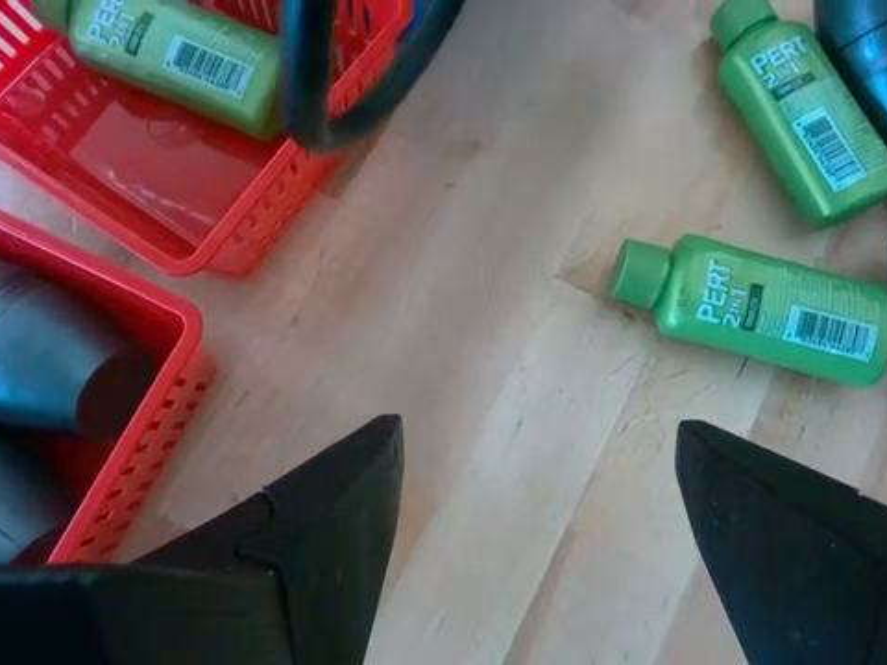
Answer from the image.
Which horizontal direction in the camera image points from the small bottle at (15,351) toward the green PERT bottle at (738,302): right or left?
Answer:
right
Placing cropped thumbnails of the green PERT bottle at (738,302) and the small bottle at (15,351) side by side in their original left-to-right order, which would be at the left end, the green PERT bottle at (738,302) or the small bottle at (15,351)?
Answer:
the small bottle
